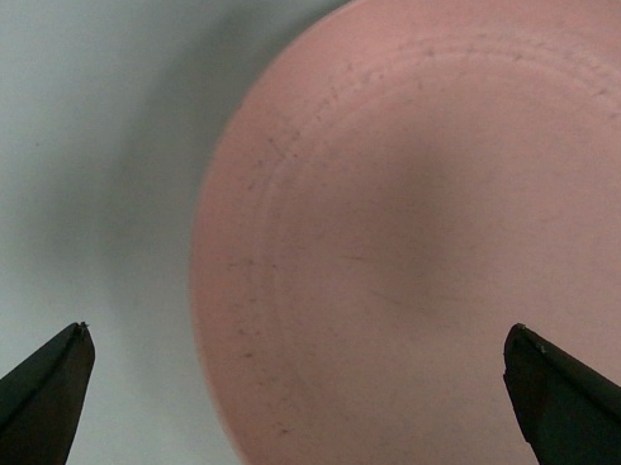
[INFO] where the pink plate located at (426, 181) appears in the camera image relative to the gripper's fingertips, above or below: above
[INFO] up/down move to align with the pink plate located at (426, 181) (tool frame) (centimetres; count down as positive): 2.0
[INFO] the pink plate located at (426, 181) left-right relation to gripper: right
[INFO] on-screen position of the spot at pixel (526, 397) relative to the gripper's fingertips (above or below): below
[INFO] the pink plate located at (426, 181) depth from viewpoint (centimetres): 20.7
